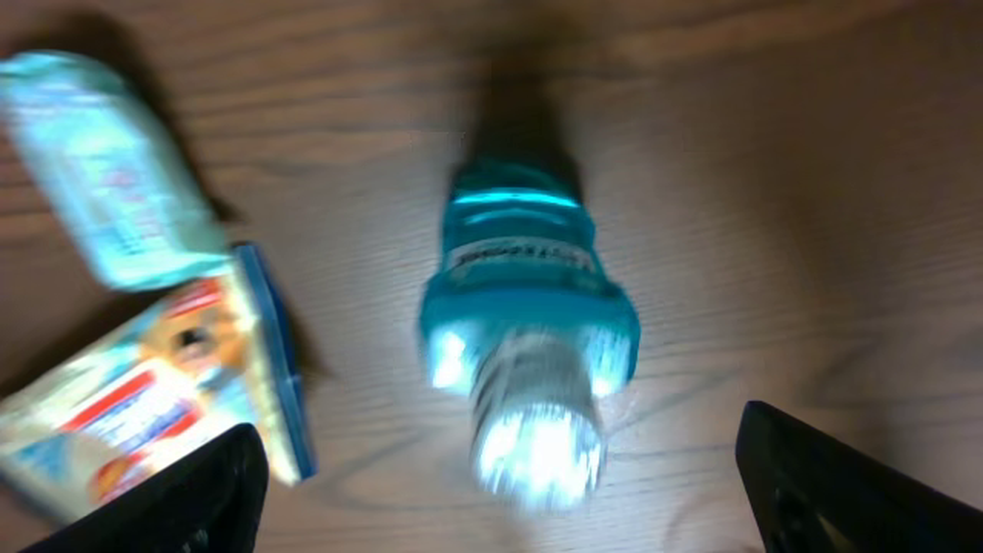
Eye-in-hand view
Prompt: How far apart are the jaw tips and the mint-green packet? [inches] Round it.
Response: 9

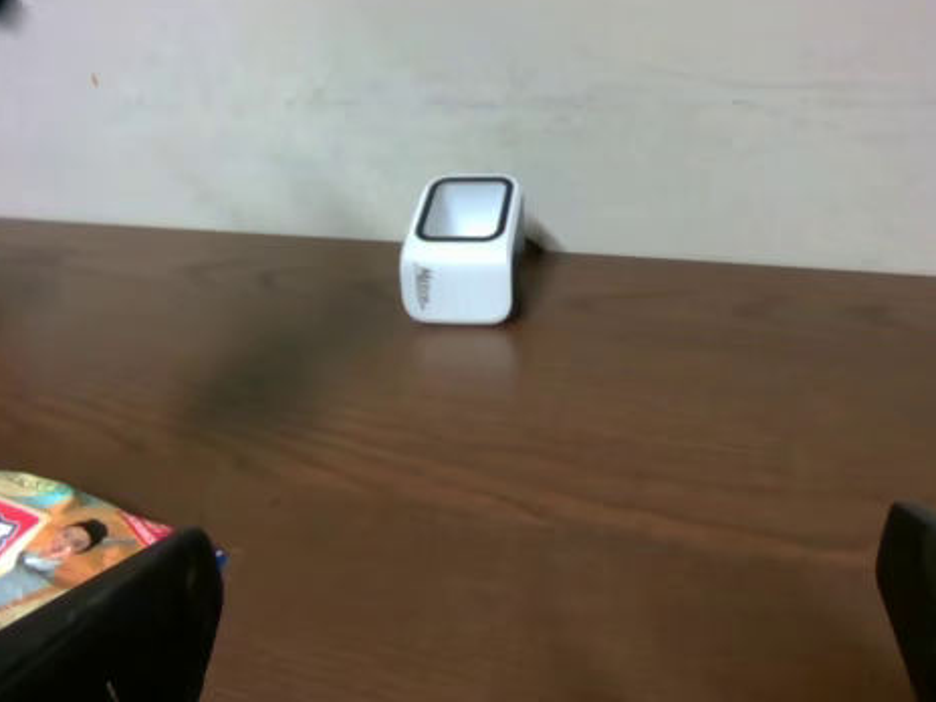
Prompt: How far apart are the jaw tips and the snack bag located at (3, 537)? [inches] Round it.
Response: 13

